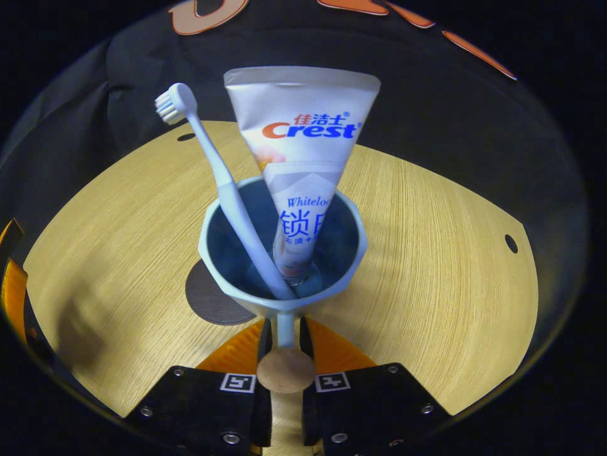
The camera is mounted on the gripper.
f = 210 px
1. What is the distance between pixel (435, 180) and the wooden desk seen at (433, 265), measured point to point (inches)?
10.4 inches
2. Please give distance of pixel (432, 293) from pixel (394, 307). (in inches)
2.6 inches
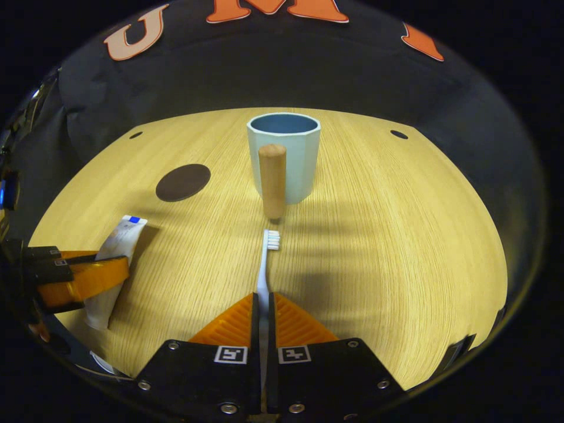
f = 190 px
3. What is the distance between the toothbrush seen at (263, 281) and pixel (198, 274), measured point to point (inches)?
2.6 inches
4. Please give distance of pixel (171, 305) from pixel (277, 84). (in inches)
25.0 inches
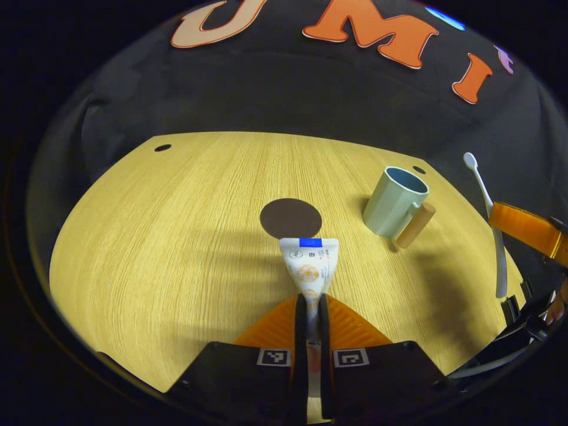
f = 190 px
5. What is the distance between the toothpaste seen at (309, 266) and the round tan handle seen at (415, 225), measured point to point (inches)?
6.6 inches
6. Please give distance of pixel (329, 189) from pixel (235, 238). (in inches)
8.5 inches
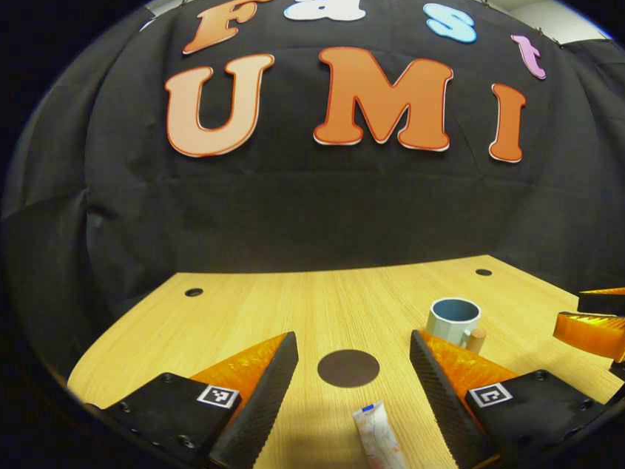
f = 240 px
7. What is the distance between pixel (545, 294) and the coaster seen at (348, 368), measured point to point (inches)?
21.6 inches
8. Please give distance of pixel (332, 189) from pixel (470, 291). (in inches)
18.7 inches
